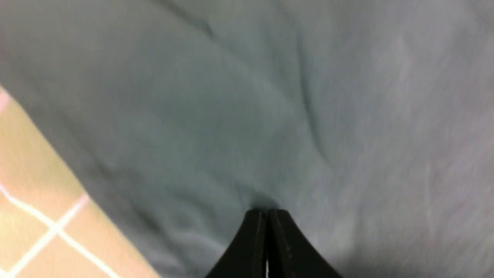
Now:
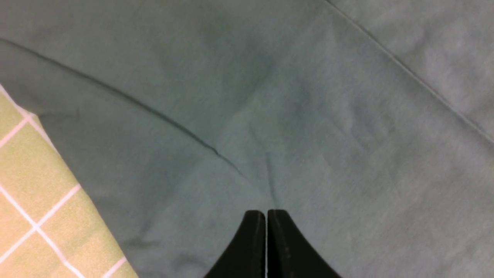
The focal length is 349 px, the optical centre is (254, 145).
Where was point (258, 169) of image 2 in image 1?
[284, 60]
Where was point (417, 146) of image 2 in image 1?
out of view
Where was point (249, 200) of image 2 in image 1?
[269, 112]
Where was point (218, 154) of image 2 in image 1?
[215, 34]
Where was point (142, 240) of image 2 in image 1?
[112, 169]
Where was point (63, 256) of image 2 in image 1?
[9, 187]
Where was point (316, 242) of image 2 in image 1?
[374, 176]
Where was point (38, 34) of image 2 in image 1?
out of view
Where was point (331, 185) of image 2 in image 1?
[410, 87]
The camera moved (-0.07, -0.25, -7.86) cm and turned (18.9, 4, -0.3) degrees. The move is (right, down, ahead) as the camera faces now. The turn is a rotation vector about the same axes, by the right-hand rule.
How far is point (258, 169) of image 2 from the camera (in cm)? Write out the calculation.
In image 1: (284, 60)
Lens distortion: small
Without the rotation = (284, 60) rotated by (-18.9, -4, 0.3) degrees = (259, 177)
Shift in y = 177 − 169 = 8 px, too small to triangulate
Depth ≈ 19.8 cm
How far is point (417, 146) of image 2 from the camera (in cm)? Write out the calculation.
In image 1: out of view, so can't triangulate
Depth ≈ 19.7 cm
